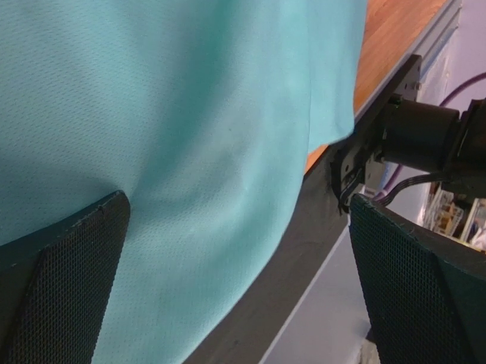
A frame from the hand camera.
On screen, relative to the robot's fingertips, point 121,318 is lower.
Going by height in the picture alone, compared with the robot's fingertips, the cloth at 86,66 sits higher.
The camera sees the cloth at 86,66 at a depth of 0.121 m.
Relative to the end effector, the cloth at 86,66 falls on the left.
